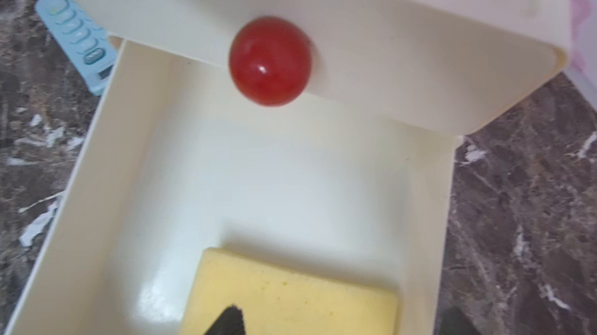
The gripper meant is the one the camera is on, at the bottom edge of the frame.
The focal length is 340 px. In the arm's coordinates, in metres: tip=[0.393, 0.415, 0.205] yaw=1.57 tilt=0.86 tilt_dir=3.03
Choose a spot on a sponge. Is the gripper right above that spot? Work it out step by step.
Sponge: pixel (306, 332)
Spot straight below the gripper: (316, 303)
Gap right in the picture ≈ -0.005 m
Gap up in the picture ≈ -0.014 m
Picture right, in the arm's axes = (cos(yaw), sin(yaw)) = (cos(1.57), sin(1.57)) = (0.001, 1.000)
Picture up, in the arm's axes = (-sin(yaw), cos(yaw)) = (-1.000, 0.001)
Move = gap right × picture right + gap up × picture up = -0.005 × (0.001, 1.000) + (-0.014) × (-1.000, 0.001) = (0.014, -0.005) m
Target = tip + move = (0.393, 0.415) + (0.014, -0.005) = (0.407, 0.410) m
Length of the move = √(0.014² + (-0.005)²) = 0.015 m
Lined up (within 0.02 m)? 0.015 < 0.02, so yes
